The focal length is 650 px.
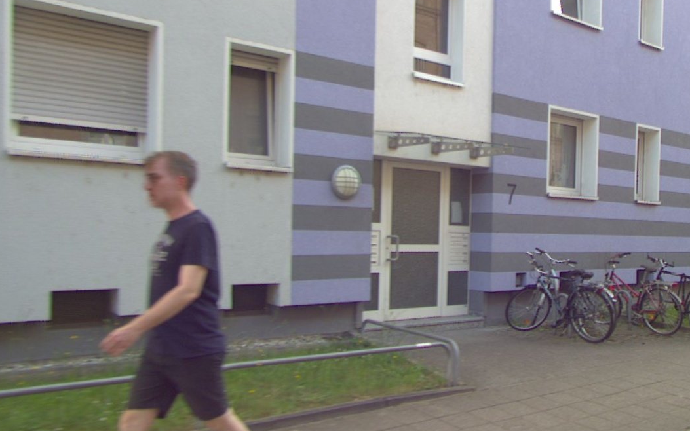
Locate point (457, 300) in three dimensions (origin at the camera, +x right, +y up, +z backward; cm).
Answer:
(169, -123, -953)

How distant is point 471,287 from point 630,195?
12.1ft

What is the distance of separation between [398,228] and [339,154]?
5.08ft

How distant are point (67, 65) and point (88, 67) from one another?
18cm

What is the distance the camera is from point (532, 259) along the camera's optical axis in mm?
8818

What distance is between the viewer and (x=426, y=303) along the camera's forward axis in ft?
29.9

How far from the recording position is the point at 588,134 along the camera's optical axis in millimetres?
10660

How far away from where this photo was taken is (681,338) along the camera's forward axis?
8184mm

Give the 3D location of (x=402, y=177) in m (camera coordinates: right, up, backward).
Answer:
(0.82, 0.51, -8.96)

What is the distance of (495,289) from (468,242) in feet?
2.58

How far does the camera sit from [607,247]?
10.6 m

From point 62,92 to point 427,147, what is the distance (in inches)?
169

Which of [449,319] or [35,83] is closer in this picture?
[35,83]

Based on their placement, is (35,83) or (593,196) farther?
(593,196)

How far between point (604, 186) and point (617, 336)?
10.1ft

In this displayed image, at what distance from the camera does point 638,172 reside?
1103 centimetres

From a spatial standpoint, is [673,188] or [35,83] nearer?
[35,83]

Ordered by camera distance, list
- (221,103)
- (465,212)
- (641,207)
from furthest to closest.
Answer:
(641,207) > (465,212) > (221,103)

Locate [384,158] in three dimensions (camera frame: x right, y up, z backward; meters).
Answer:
(0.56, 0.74, -8.80)

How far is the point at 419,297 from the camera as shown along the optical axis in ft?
29.6

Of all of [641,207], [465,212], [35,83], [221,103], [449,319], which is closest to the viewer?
[35,83]

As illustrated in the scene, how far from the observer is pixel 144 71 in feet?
23.2

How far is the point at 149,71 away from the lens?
7.09 m
